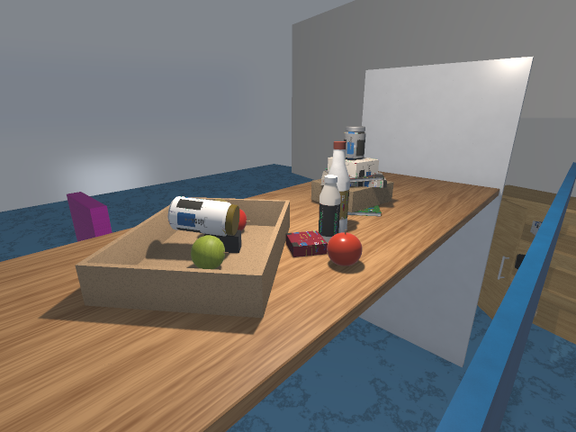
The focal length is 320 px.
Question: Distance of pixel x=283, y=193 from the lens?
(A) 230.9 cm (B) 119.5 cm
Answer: (B) 119.5 cm

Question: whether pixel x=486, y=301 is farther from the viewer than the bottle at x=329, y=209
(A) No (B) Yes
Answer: (B) Yes

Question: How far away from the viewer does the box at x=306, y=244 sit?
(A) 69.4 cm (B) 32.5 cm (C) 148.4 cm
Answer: (A) 69.4 cm

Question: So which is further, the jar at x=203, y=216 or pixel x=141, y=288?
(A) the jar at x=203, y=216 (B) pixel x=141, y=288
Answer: (A) the jar at x=203, y=216

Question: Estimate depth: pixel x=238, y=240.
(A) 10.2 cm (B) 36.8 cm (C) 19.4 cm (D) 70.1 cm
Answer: (D) 70.1 cm

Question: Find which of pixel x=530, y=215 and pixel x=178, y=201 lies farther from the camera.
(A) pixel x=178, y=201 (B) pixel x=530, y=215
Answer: (B) pixel x=530, y=215

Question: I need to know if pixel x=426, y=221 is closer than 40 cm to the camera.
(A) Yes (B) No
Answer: (B) No

